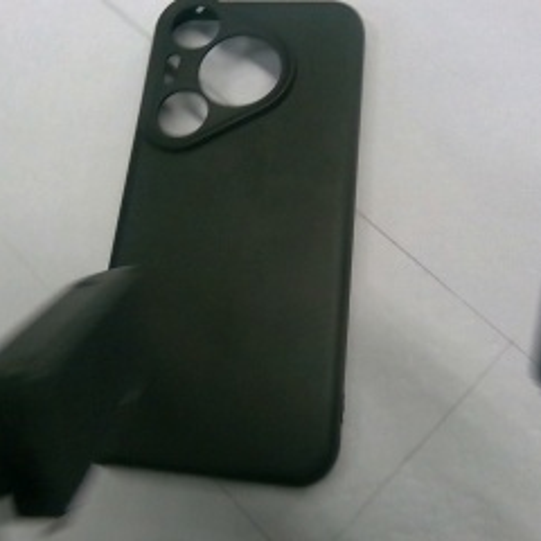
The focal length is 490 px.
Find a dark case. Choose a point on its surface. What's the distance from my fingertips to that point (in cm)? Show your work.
Where the fingertips would meet: at (333, 298), depth ≈ 11.2 cm
Dark case: at (237, 215), depth ≈ 16.0 cm
Ahead = object depth - fingertip depth = 16.0 - 11.2 = 4.8 cm
Right of the fingertips ≈ -2.7 cm
Down from the fingertips ≈ -2.4 cm
Straight-line distance = sqrt(ahead^2 + right^2 + down^2) = sqrt(4.8^2 + (-2.7)^2 + (-2.4)^2) = 6.0 cm
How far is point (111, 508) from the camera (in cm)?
14.8
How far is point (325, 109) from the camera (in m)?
0.168
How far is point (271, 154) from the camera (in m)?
0.165
